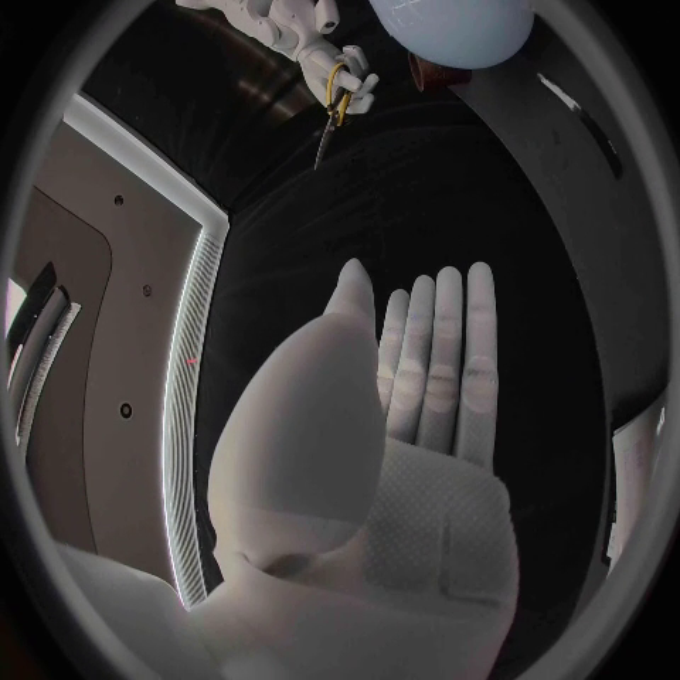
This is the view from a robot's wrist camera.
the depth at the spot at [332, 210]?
0.773 m
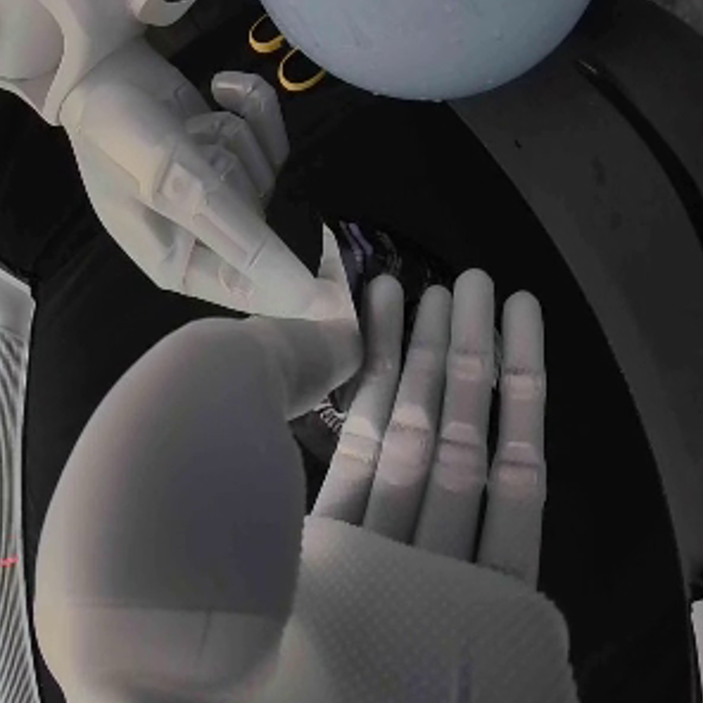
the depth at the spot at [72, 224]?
0.984 m
